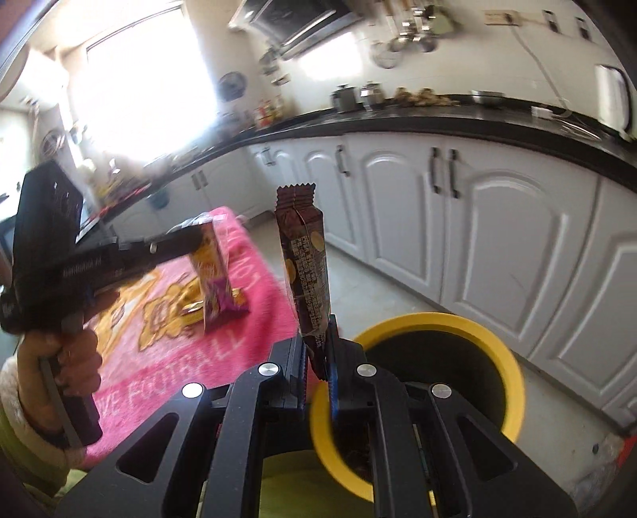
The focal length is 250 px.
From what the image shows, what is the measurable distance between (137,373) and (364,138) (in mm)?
847

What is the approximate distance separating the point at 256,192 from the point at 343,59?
123.6cm

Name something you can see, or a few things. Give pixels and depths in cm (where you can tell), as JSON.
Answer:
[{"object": "bin", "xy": [514, 379]}, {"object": "brown snack-bar wrapper", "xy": [305, 259], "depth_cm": 8.7}, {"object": "pink blanket", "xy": [159, 383], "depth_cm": 28.2}]

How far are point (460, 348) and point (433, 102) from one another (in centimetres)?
93.8

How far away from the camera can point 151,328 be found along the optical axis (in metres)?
0.395

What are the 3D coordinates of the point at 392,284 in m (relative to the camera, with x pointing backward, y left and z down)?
(-1.100, -0.356, 0.105)

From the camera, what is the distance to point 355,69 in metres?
1.106

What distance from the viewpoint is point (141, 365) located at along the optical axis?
317 mm

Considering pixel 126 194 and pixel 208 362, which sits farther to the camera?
pixel 126 194

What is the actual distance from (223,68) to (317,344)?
105.79 inches

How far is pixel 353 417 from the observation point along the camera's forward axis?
6.8 centimetres

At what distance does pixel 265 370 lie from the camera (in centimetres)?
8.0

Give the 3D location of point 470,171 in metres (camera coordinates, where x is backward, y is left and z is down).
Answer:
(-0.460, -0.360, -0.213)

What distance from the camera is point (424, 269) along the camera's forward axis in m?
0.799

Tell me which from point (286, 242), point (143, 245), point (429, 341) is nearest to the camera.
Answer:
point (286, 242)

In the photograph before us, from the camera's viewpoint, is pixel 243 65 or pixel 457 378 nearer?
pixel 457 378

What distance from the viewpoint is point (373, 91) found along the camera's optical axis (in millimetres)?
881

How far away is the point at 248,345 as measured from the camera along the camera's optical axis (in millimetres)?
305
